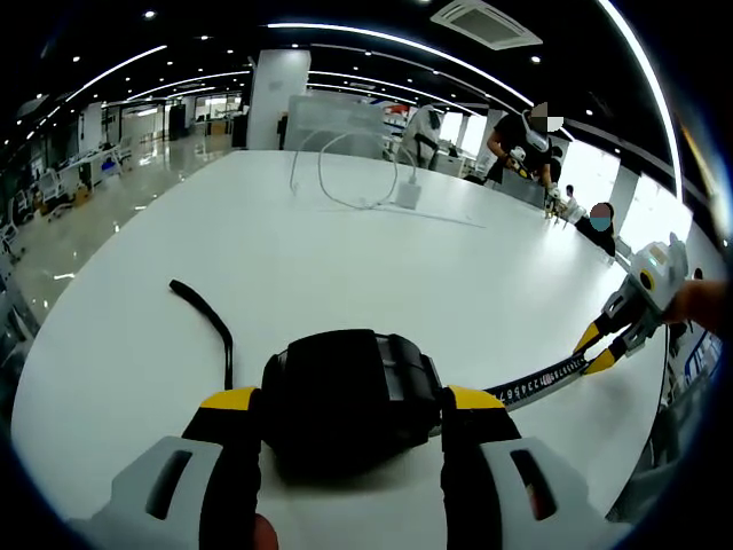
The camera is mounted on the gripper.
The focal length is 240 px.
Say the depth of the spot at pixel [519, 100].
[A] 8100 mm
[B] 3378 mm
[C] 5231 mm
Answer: B
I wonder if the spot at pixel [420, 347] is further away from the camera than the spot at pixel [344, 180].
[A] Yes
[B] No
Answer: B
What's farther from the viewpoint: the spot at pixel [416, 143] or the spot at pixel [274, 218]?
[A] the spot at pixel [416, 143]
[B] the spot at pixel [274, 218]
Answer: A
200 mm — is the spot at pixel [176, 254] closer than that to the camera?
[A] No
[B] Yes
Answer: A
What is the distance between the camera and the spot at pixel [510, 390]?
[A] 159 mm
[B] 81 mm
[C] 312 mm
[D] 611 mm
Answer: A
